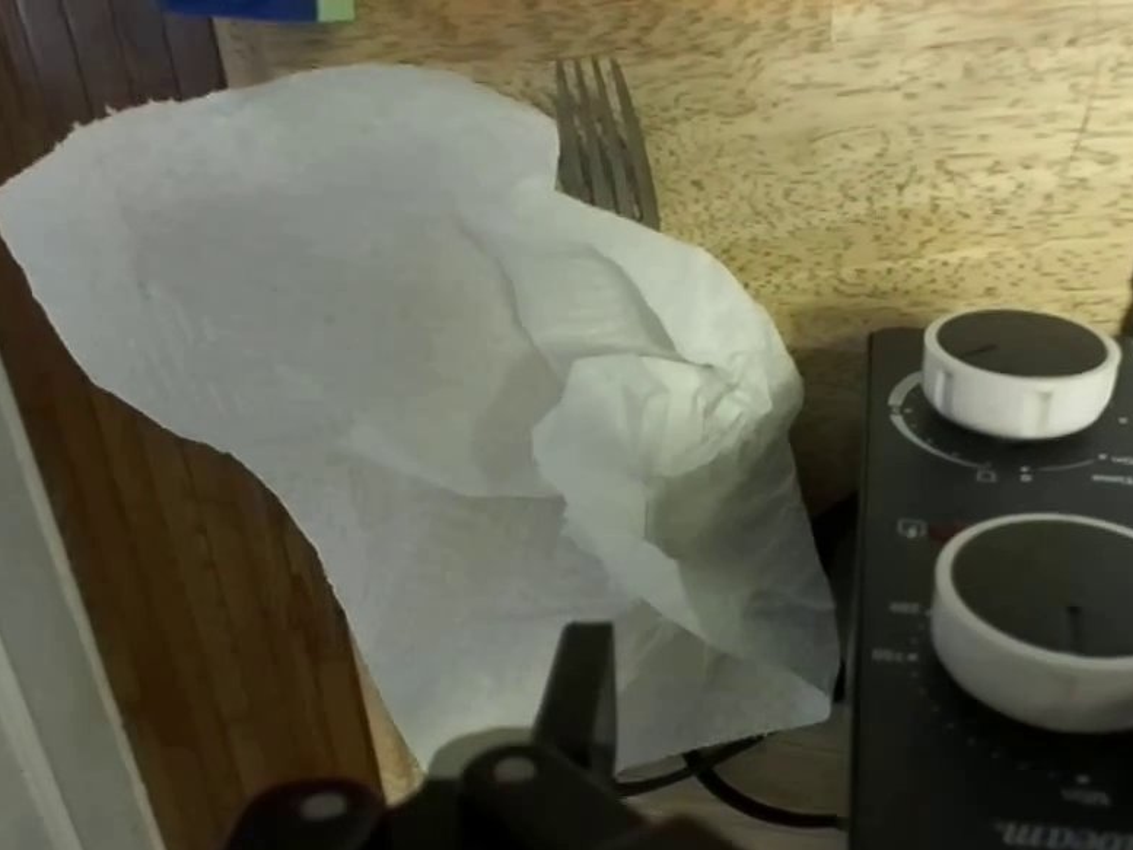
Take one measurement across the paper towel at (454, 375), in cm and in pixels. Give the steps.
True span ≈ 23.2 cm
Edge pixels: (214, 95), (761, 732)
Span in the image = √((761 − 214)² + (732 − 95)²) = 840 px
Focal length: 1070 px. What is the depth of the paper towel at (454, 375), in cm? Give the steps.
Distance from the camera = focal length × true span ÷ span in the image = 1070 × 23.2 ÷ 840 = 29.6 cm
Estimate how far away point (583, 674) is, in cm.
13.9
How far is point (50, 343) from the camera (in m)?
1.434
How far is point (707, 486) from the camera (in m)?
0.297
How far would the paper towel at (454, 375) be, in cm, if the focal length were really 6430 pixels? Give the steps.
Distance from the camera = focal length × true span ÷ span in the image = 6430 × 23.2 ÷ 840 = 177.6 cm
